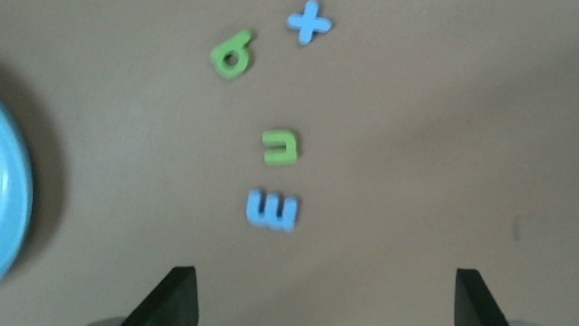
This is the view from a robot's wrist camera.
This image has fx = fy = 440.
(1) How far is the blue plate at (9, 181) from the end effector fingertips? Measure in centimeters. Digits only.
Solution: 29.0
